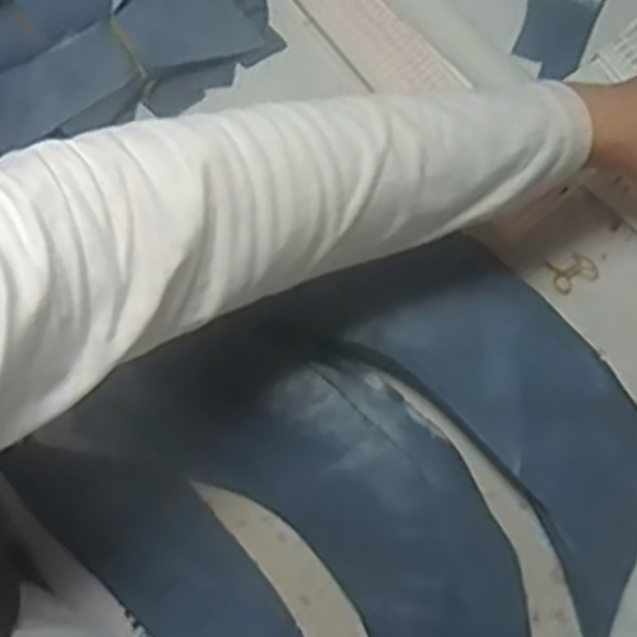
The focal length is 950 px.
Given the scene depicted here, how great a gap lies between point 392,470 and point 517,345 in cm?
8.9

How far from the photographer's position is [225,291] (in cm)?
34.9

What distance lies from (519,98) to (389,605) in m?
0.254

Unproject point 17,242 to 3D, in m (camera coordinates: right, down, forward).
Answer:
(-0.089, -0.023, 0.283)

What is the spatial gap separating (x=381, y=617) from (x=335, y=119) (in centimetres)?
25.7

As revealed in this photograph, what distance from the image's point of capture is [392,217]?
380 millimetres

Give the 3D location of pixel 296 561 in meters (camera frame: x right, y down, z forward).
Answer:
(-0.011, 0.124, 0.492)

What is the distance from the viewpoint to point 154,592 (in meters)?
0.490

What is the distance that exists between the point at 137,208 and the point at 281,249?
0.059 metres

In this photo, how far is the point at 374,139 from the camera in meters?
0.362

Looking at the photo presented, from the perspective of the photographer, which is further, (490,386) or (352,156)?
(490,386)

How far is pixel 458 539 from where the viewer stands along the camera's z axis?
47.3cm

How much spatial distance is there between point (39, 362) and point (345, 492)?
0.755ft

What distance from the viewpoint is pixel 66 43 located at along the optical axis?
20.31 inches

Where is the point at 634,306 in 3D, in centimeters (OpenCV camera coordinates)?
(17.1, -0.7, 51.1)

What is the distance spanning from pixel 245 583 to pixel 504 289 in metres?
0.198

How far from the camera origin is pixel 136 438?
0.495m

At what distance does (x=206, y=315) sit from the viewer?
351 mm

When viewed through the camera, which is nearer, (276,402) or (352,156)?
(352,156)

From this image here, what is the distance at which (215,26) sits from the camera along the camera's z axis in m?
0.528
